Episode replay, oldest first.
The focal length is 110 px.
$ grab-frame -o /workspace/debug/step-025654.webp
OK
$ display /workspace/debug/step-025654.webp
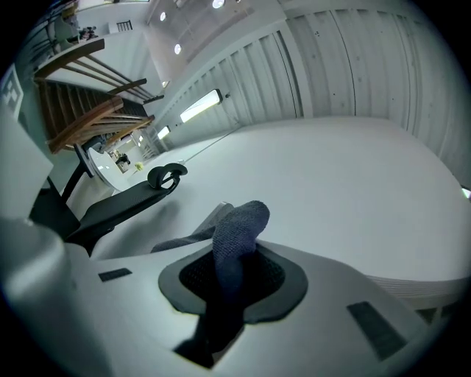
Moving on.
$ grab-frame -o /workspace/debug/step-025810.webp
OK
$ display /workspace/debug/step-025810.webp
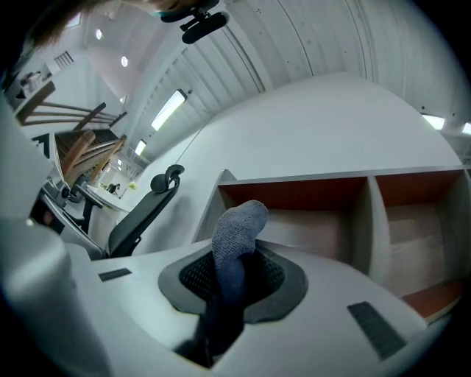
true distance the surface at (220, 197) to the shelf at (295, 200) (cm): 17.9
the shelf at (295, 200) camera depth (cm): 22.9
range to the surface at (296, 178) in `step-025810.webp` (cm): 17.6
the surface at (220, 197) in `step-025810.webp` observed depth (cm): 28.4
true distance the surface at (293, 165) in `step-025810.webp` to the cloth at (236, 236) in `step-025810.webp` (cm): 34.6
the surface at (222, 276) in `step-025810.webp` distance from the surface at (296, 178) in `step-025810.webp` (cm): 17.4
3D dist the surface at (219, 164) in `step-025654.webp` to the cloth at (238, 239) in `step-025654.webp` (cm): 64.2
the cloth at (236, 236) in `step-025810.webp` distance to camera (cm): 7.7
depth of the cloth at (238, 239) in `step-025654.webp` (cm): 7.8
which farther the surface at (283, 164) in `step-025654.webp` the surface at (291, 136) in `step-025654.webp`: surface at (291, 136) in `step-025654.webp`
